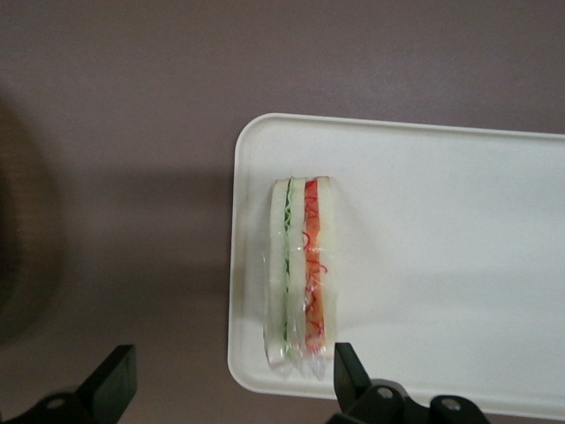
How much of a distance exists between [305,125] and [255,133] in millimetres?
43

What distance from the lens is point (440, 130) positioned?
290 mm

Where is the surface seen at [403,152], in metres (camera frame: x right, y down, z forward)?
(0.103, -0.055, 0.295)

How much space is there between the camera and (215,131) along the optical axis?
0.300 metres

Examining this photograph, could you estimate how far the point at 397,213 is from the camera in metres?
0.306

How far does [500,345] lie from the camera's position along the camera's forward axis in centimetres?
32.9

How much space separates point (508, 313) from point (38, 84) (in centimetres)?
47.6

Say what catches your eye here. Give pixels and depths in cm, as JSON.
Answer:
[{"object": "sandwich", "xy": [300, 275], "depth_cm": 24.7}]

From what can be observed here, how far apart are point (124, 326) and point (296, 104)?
0.902 ft

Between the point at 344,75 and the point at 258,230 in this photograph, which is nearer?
the point at 344,75

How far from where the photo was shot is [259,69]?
288 millimetres

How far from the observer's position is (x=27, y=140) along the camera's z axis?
0.309 meters

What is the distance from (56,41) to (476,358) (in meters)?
0.481

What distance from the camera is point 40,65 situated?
295mm

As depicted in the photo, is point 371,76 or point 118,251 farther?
point 118,251

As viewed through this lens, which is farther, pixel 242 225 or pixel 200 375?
pixel 200 375

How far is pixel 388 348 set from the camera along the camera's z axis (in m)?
0.335

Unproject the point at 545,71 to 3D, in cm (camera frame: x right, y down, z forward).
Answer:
(21.1, -11.8, 27.7)
